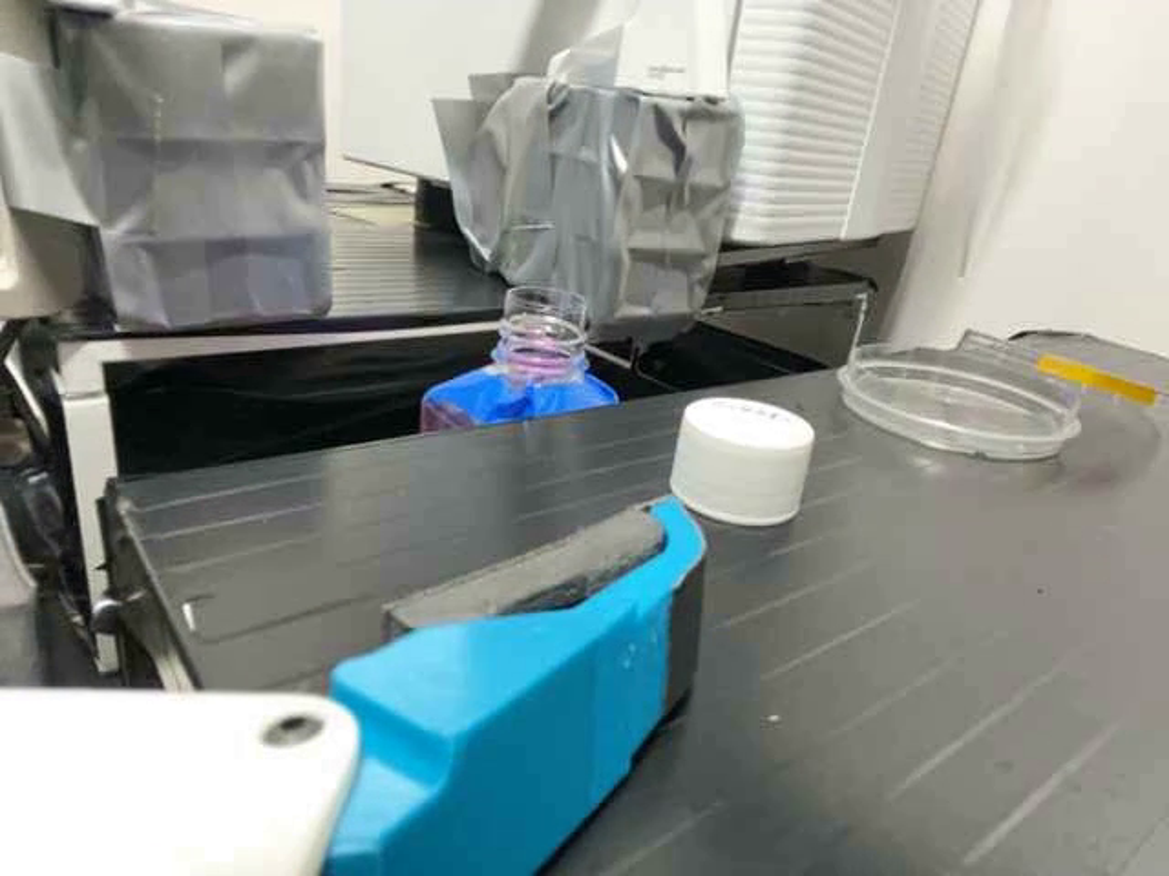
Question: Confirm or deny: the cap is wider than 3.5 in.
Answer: no

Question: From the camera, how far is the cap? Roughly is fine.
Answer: 9 in

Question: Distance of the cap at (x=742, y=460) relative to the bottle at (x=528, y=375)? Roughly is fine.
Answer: 4 in

